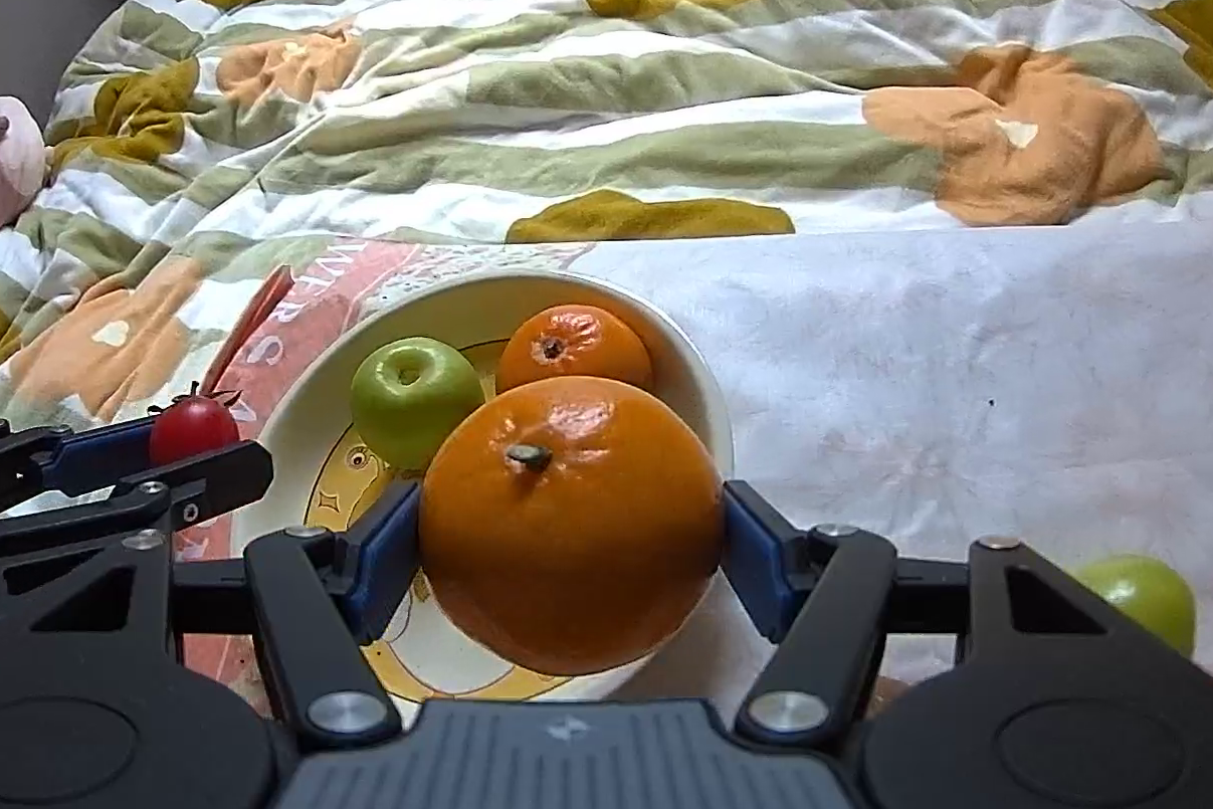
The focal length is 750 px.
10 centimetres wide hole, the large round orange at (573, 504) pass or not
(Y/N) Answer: Y
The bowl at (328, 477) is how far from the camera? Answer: approx. 31.6 centimetres
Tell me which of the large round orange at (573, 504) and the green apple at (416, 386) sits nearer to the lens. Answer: the large round orange
